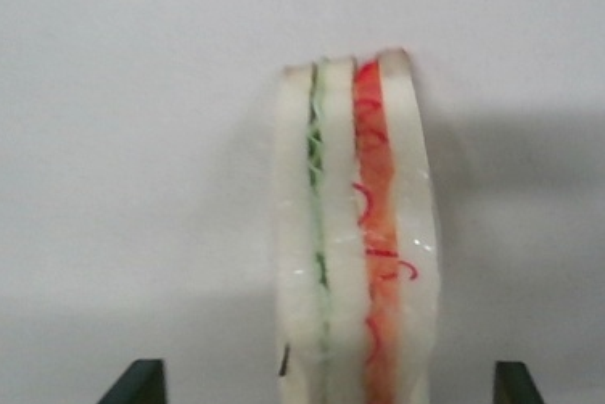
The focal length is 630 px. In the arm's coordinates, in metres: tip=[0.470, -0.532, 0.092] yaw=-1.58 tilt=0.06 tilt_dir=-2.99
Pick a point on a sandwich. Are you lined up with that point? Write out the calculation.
Sandwich: pixel (353, 296)
Spot straight below the gripper: (335, 370)
Gap right in the picture ≈ 0.005 m
Gap up in the picture ≈ 0.017 m
Picture right, in the arm's axes = (cos(yaw), sin(yaw)) = (cos(-1.58), sin(-1.58)) = (-0.009, -1.000)
Picture up, in the arm's axes = (-sin(yaw), cos(yaw)) = (1.000, -0.009)
Move = gap right × picture right + gap up × picture up = 0.005 × (-0.009, -1.000) + 0.017 × (1.000, -0.009) = (0.017, -0.005) m
Goal = tip + move = (0.470, -0.532) + (0.017, -0.005) = (0.487, -0.537) m
Length of the move = √(0.017² + (-0.005)²) = 0.018 m
Lined up (within 0.02 m)? 0.018 < 0.02, so yes
